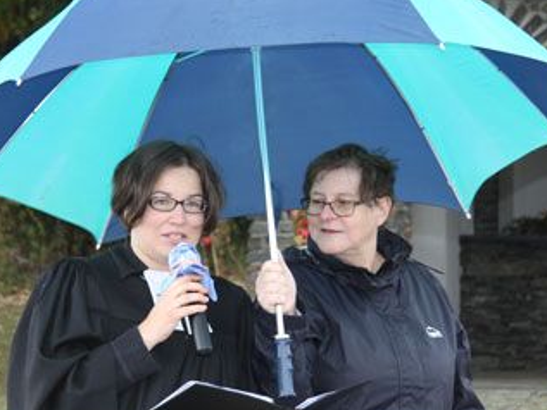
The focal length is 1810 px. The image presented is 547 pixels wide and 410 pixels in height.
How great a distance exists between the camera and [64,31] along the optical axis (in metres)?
3.76

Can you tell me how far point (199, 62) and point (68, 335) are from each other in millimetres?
1100

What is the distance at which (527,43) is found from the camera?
4.28 metres

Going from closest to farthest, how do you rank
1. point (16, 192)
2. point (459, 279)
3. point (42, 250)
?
point (16, 192) < point (459, 279) < point (42, 250)

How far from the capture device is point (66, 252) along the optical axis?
23.3 meters

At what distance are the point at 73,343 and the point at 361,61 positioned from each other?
4.37 feet

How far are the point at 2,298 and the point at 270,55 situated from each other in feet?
54.9

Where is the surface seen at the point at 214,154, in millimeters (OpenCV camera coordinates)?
(-150, -130, 4637)

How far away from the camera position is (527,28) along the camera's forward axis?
13.5 meters

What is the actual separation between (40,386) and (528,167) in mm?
14266

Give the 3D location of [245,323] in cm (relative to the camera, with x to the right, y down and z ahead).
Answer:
(-6, 25, 388)

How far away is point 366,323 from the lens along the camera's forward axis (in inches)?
156

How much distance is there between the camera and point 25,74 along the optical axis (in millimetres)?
3668

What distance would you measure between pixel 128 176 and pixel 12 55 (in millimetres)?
494

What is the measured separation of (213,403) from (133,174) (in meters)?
0.53

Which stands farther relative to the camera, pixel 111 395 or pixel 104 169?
pixel 104 169

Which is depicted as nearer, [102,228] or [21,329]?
[21,329]

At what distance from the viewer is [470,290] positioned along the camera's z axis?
1686 centimetres

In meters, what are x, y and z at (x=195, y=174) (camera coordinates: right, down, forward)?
(-0.16, -0.06, 3.76)

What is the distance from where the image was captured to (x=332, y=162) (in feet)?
13.2

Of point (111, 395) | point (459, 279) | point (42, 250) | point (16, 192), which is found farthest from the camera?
point (42, 250)

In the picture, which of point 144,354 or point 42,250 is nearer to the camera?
point 144,354

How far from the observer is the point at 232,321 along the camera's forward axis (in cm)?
386
